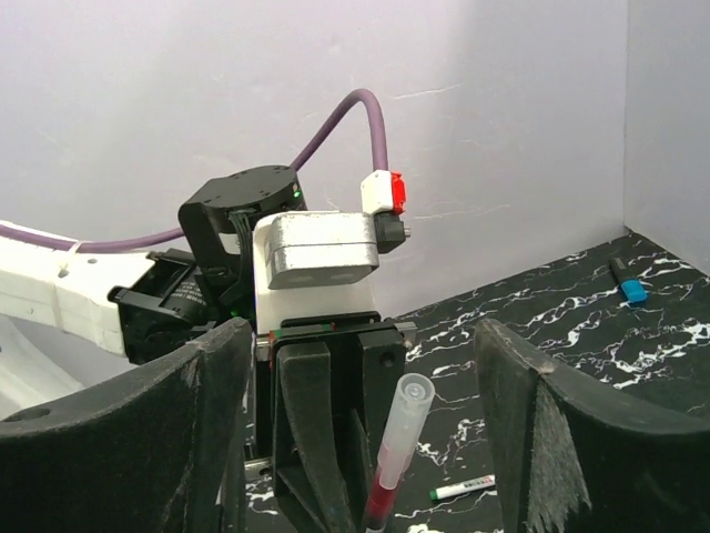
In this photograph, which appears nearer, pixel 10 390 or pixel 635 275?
pixel 10 390

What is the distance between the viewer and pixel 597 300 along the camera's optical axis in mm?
690

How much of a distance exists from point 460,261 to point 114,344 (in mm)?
601

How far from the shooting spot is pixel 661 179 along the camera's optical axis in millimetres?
715

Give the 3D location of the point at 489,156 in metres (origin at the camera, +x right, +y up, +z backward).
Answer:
(0.211, 0.172, -0.737)

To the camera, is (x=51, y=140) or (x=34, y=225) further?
(x=34, y=225)

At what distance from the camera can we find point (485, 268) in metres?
0.814

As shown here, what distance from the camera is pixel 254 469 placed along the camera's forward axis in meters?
0.256

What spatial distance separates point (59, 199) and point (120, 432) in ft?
2.261

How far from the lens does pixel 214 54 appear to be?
609 millimetres

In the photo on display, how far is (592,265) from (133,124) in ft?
2.317

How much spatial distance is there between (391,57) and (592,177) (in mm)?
404

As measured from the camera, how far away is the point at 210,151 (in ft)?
2.172

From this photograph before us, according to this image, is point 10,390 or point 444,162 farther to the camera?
point 444,162

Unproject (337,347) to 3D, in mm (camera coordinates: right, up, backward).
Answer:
(-7, -37, -224)

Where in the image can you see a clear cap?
[406, 412]

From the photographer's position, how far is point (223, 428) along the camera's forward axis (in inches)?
4.88

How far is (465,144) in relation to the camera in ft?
2.365
